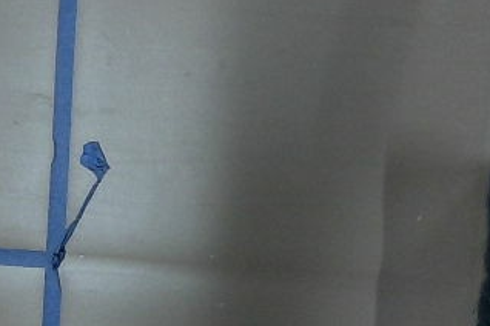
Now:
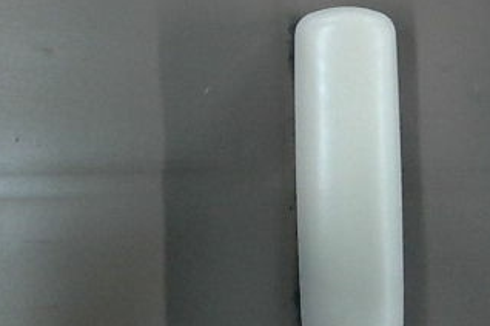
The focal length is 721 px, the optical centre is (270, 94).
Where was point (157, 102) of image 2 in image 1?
[380, 224]
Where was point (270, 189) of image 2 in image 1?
[460, 298]
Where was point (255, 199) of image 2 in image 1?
[447, 304]
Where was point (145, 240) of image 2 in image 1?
out of view
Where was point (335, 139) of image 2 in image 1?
out of view
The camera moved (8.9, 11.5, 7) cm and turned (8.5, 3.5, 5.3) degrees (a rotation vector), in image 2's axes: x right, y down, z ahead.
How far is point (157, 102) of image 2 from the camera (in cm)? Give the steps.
Same point in image 1: (380, 224)
Lens distortion: small
Without the rotation = (380, 224) rotated by (-8.5, -3.5, -5.3) degrees = (355, 327)
Parallax in y = 327 − 102 = 225 px
Pixels from centre = 327 − 94 = 233 px
Depth = (focal length × move down − pixels from centre × move ahead) ÷ parallax = (721 × 11.5 − 233 × 7) ÷ 225 = (8291.5 − 1631) ÷ 225 = 6660.5 ÷ 225 = 29.6 cm
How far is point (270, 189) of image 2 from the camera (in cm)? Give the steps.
Same point in image 1: (460, 298)
Lens distortion: small
Without the rotation = (460, 298) rotated by (-8.5, -3.5, -5.3) degrees = (446, 398)
Parallax in y = 398 − 189 = 209 px
Pixels from centre = 398 − 94 = 304 px
Depth = (focal length × move down − pixels from centre × move ahead) ÷ parallax = (721 × 11.5 − 304 × 7) ÷ 209 = (8291.5 − 2128) ÷ 209 = 6163.5 ÷ 209 = 29.5 cm
